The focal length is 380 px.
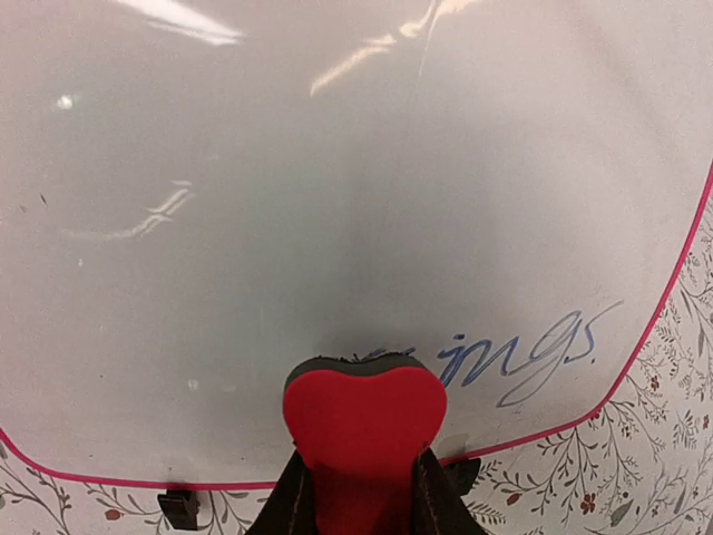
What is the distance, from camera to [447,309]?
12.6cm

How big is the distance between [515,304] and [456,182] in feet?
0.186

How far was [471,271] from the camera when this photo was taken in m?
0.120

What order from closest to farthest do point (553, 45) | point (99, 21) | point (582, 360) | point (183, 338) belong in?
point (99, 21) < point (553, 45) < point (183, 338) < point (582, 360)

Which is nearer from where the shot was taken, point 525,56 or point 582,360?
point 525,56

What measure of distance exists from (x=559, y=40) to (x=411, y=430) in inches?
4.46

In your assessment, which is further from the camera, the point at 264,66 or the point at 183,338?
the point at 183,338

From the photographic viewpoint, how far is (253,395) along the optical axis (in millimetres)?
128

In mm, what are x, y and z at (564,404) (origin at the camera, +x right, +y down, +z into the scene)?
(115, 77, 182)

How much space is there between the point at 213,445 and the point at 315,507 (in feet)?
0.261

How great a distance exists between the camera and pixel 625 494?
0.736 ft

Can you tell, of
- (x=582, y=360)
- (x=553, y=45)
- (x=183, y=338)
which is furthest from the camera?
(x=582, y=360)

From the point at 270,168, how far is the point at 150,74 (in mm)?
39

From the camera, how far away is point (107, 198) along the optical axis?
0.084m

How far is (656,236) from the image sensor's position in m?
0.135

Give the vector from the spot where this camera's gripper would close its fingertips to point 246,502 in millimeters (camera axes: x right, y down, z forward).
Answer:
(-63, 77, 81)

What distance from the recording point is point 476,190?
0.106 m

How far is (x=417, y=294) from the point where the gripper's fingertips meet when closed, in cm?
5.3

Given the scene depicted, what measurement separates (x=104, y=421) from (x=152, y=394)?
33 millimetres

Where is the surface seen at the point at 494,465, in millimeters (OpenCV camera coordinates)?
(87, 128, 210)

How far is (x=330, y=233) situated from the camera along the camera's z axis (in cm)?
10.3

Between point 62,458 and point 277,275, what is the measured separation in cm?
15.3

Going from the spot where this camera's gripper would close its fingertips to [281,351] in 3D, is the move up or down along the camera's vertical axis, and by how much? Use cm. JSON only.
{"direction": "up", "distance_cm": 2.4}

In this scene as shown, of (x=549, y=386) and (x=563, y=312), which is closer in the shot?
(x=563, y=312)

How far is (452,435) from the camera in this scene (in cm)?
16.8

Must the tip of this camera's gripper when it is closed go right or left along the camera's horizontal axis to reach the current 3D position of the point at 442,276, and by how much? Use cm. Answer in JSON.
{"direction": "right", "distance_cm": 2.5}

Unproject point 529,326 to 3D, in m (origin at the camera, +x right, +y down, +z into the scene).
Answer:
(0.068, 0.024, 0.140)
